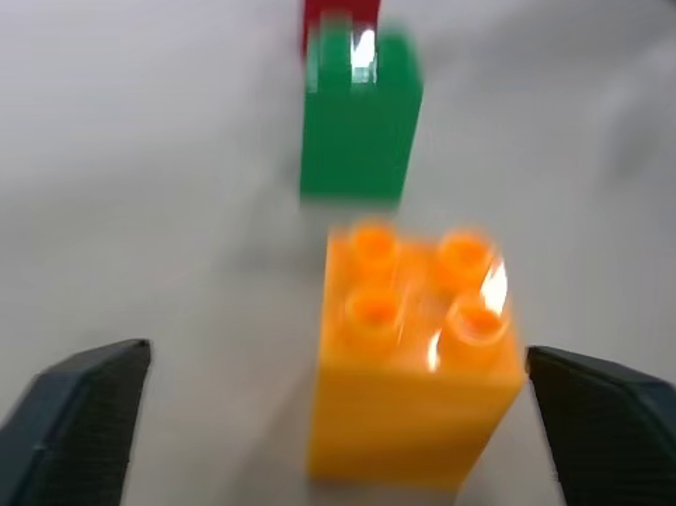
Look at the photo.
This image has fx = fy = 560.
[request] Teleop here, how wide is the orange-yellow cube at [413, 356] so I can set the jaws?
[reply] 3.3 cm
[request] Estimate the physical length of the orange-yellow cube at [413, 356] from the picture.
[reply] 4.9 cm
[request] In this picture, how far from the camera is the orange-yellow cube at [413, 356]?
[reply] 9.0 cm
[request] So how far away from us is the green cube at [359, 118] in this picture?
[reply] 15.9 cm
